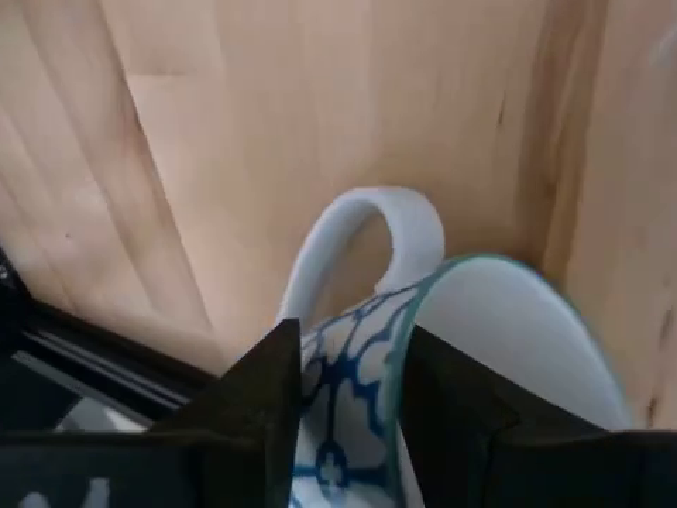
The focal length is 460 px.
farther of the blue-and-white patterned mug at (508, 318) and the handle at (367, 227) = handle
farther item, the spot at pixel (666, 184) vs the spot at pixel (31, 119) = spot at pixel (31, 119)
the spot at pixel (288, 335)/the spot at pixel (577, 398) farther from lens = spot at pixel (577, 398)
